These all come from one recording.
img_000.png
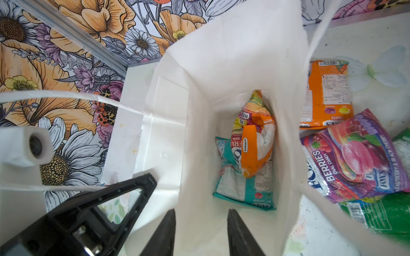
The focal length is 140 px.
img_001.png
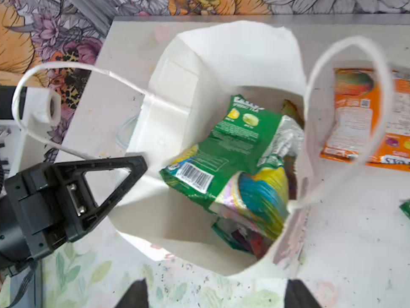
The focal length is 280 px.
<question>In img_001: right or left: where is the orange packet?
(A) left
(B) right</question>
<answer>B</answer>
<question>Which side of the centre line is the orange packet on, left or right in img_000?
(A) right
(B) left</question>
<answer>A</answer>
